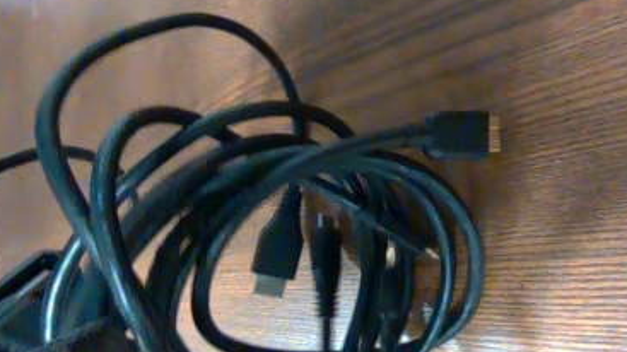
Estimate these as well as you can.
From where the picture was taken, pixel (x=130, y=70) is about 0.45 meters away.
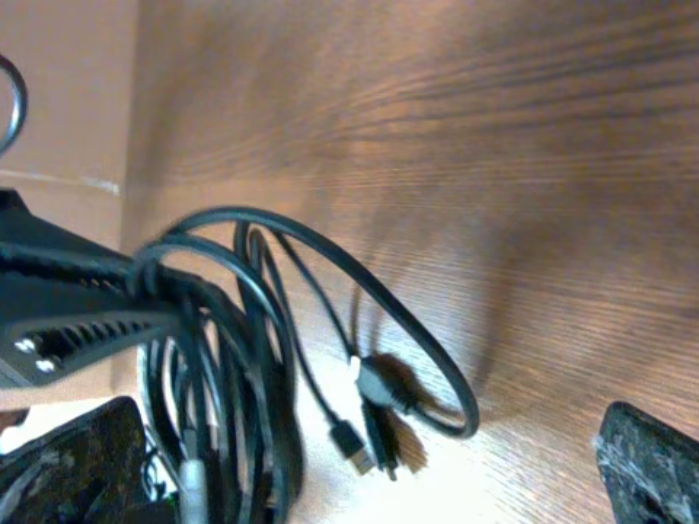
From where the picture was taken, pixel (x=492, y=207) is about 0.22 meters away.
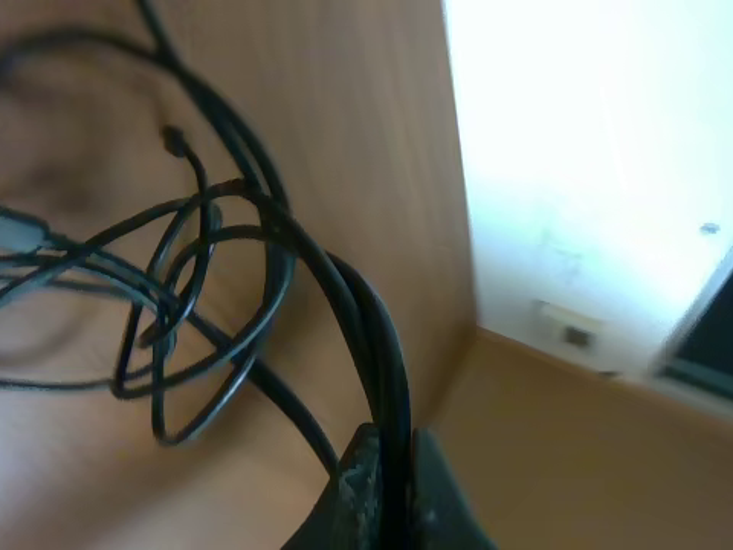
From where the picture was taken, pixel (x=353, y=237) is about 0.53 meters away.
